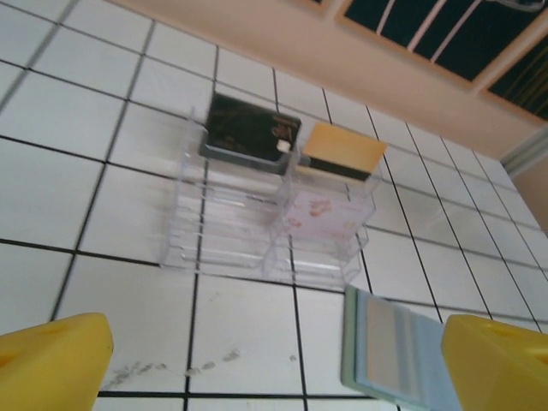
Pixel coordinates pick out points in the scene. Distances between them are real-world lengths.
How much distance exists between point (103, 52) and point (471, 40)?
0.60 m

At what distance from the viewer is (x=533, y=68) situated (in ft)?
2.11

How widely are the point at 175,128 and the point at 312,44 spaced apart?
318mm

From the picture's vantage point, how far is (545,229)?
698 mm

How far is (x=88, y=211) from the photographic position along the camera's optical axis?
0.29m

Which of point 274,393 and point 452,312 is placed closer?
point 274,393

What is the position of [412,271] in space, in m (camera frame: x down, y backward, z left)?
(0.082, -0.431, -0.179)

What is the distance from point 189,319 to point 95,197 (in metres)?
0.14

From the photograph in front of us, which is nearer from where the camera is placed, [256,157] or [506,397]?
[506,397]

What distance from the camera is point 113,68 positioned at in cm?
40.8

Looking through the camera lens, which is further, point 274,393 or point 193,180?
point 193,180

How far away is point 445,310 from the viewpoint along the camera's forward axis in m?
0.42

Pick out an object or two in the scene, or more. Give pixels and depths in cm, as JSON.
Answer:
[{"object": "credit card", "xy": [342, 153], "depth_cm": 33.8}, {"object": "card holder", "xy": [315, 256], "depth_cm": 37.5}, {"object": "dark card", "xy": [249, 137], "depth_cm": 29.9}]

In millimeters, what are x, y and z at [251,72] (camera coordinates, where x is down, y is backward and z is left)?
(-216, -540, 34)

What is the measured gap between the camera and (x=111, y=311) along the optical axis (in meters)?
0.26

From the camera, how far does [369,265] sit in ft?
1.33

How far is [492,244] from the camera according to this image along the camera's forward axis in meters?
0.56

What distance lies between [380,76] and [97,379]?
26.26 inches
